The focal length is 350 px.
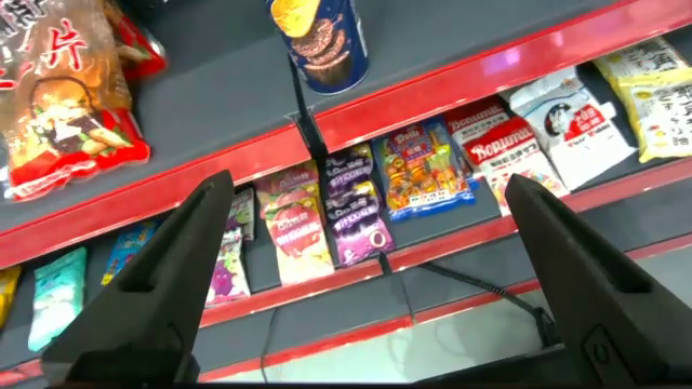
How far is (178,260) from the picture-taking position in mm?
85

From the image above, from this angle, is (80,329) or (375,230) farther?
(375,230)

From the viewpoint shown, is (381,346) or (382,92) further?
(381,346)

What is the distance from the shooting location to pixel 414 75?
323 millimetres

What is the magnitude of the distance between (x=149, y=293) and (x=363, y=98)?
0.280 m

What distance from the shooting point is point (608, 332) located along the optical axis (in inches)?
3.02

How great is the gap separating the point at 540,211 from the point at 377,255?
59.9cm

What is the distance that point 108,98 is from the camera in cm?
38.2

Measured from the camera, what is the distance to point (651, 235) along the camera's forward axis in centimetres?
96.7

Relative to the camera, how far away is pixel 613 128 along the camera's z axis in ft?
2.127

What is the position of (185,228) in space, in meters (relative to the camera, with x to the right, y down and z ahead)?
(-0.042, 0.007, 0.095)

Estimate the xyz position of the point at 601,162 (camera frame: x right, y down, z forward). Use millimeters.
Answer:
(473, -71, 645)

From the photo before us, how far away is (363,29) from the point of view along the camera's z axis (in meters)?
0.372

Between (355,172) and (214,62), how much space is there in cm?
39.1

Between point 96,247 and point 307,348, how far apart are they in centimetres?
65.5

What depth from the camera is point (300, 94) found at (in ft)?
1.195

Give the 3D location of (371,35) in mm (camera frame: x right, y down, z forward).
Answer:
(28, -171, 364)

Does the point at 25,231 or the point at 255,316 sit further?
the point at 255,316

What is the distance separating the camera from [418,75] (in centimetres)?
32.2

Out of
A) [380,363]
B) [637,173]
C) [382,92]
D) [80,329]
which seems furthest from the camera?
[380,363]

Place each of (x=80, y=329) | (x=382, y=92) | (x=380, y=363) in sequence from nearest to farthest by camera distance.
(x=80, y=329)
(x=382, y=92)
(x=380, y=363)

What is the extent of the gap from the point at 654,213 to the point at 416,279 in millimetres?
691

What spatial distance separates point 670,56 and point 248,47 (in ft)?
2.605
